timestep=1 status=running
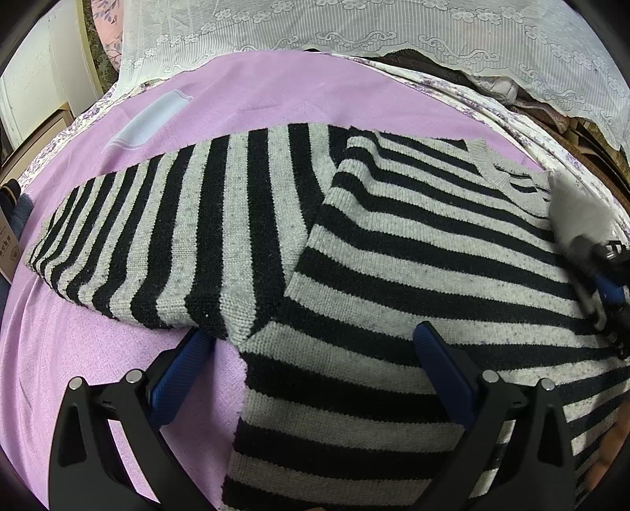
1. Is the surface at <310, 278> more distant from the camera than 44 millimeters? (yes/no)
Yes.
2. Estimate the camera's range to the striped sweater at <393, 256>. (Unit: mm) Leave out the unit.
113
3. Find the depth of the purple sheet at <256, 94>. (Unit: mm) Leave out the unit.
229
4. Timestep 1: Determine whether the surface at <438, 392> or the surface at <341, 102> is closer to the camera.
surface at <438, 392>
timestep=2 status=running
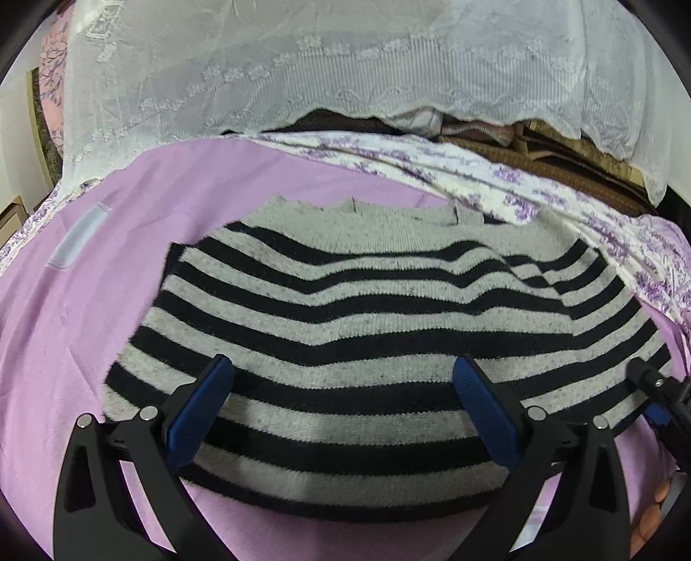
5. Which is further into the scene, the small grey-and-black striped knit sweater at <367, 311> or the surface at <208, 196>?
surface at <208, 196>
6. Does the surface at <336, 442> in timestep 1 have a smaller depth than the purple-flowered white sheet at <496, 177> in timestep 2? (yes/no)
Yes.
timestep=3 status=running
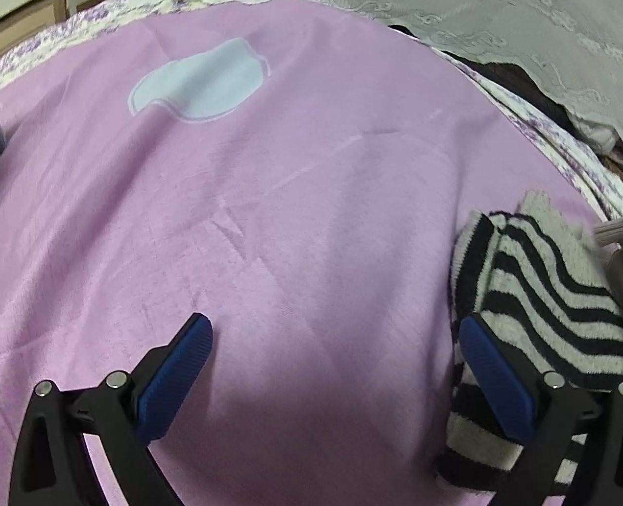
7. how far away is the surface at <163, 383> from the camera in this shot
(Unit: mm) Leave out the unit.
75
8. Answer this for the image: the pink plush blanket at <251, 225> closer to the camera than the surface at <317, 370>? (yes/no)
No.
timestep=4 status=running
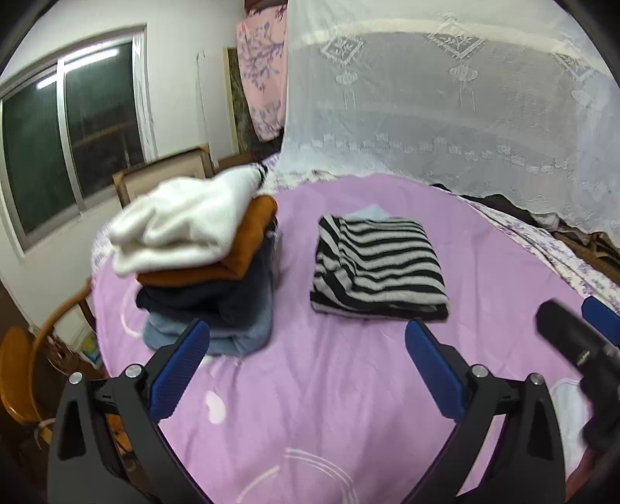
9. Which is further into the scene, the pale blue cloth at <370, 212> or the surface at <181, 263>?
pale blue cloth at <370, 212>
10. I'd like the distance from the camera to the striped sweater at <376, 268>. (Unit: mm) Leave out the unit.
358
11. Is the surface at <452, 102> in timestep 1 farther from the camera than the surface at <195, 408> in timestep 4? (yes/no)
Yes.
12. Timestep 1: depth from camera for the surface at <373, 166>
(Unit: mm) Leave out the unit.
146
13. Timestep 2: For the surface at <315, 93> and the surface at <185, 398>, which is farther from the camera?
surface at <315, 93>
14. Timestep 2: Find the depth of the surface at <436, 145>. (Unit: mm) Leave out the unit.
386
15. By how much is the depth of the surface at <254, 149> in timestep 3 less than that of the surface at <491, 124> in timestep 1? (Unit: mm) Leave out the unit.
35
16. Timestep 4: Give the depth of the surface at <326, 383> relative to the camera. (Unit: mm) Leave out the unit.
239
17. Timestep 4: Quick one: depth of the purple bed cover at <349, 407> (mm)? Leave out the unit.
211
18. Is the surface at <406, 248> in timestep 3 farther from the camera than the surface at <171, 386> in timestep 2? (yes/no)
Yes.
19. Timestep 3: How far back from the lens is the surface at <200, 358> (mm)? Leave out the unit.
106
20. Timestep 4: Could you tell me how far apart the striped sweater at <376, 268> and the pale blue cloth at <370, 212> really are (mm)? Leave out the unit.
239
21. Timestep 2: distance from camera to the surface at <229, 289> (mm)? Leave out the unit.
164
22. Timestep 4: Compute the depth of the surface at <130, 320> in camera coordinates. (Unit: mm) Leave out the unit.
310
